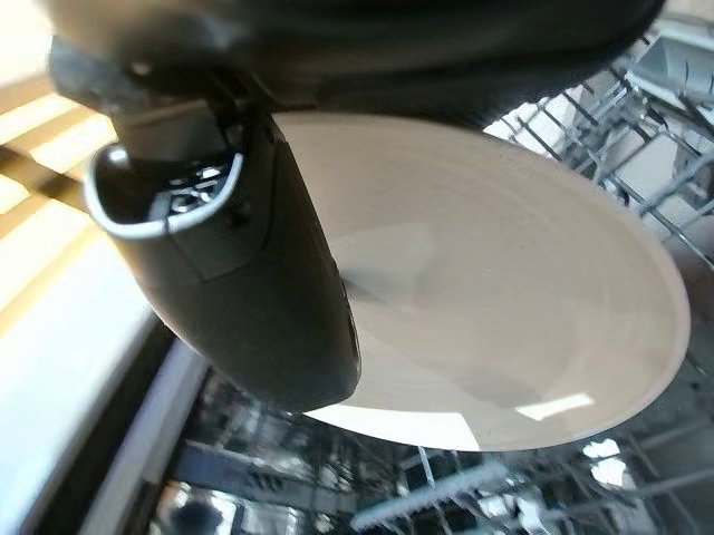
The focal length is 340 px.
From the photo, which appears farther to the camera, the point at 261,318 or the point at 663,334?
the point at 663,334

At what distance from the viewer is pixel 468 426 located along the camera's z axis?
20.2 centimetres

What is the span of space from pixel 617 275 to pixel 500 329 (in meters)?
0.057

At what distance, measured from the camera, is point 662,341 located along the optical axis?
4.43 inches

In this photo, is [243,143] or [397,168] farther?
[397,168]

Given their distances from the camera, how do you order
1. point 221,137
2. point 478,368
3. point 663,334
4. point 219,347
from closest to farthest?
point 221,137
point 219,347
point 663,334
point 478,368

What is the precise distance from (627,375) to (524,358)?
0.039 meters

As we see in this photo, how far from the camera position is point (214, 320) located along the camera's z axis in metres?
0.066

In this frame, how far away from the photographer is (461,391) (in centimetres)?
19.5

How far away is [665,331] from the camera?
11.0 centimetres

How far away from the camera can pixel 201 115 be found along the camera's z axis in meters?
0.050

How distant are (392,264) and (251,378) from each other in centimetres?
7.7

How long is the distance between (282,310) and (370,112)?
0.042 metres

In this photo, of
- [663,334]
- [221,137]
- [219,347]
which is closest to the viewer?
[221,137]

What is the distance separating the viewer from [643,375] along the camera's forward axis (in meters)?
0.127

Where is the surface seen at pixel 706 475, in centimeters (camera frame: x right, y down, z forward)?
(21.7, 12.2, 20.5)

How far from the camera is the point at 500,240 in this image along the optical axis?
11.1cm

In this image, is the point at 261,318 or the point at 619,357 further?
the point at 619,357

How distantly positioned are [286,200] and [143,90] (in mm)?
25

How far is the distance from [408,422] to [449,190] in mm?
166

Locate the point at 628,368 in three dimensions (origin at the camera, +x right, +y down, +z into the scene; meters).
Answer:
(0.105, 0.034, 0.131)

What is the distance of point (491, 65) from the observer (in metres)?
0.049

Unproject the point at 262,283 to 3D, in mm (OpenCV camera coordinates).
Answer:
(-17, 1, 63)
